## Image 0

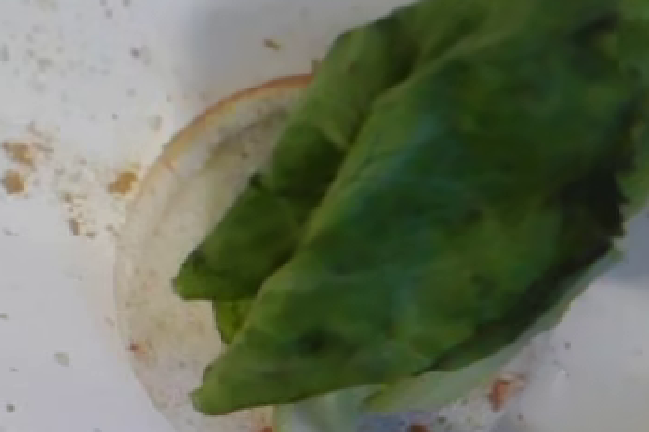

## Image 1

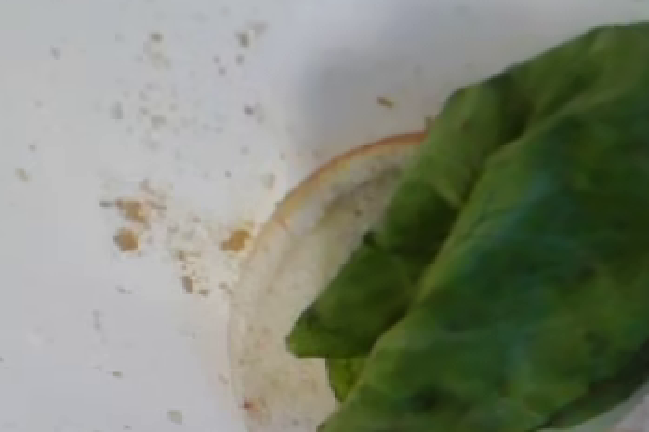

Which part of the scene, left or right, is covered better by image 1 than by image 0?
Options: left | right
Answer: left
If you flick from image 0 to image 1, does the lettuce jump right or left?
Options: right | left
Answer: right
